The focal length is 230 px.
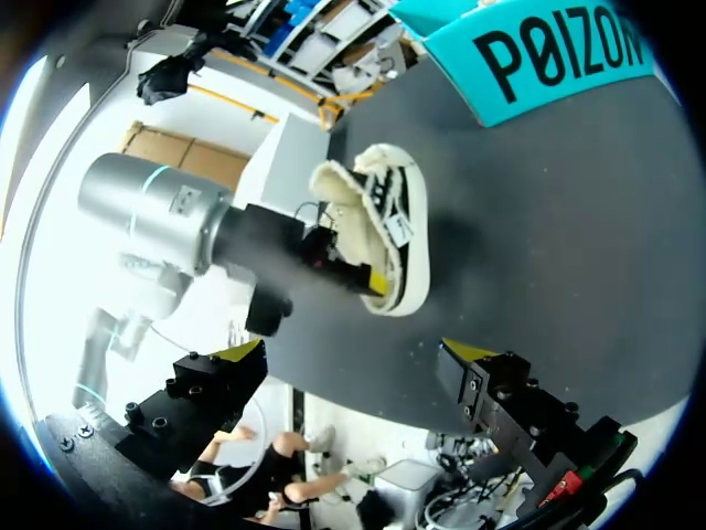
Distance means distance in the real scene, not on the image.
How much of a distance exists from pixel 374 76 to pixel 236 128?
1360mm

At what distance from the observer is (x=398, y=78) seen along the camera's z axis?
16.64 inches

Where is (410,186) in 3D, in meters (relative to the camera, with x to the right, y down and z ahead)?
(0.075, -0.098, 0.286)

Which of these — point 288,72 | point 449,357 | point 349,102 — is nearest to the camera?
point 449,357

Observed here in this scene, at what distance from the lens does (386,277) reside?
0.863 feet

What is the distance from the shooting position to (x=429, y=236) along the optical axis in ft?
0.942

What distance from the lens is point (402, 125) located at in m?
0.377

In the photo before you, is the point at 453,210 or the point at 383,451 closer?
the point at 453,210

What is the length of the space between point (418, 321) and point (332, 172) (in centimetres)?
20.4

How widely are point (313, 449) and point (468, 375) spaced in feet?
5.892

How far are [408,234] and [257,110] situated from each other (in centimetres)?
156.8

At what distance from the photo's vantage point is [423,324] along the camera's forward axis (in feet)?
0.870

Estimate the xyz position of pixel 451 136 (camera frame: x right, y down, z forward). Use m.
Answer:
(0.145, -0.185, 0.288)

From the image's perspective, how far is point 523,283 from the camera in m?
0.185

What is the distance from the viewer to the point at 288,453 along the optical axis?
102.0 centimetres

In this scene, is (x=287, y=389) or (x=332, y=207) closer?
(x=332, y=207)

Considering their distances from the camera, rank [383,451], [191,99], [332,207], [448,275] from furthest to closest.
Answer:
[191,99] > [383,451] > [332,207] > [448,275]

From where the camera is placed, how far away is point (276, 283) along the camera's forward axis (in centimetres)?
18.7

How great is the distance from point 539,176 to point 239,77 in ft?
7.665

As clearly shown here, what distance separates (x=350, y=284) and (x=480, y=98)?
0.275m

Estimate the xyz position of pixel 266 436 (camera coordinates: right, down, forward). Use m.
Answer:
(-0.665, 1.336, 1.330)

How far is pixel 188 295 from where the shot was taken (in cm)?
121.4

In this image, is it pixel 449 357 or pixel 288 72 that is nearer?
pixel 449 357
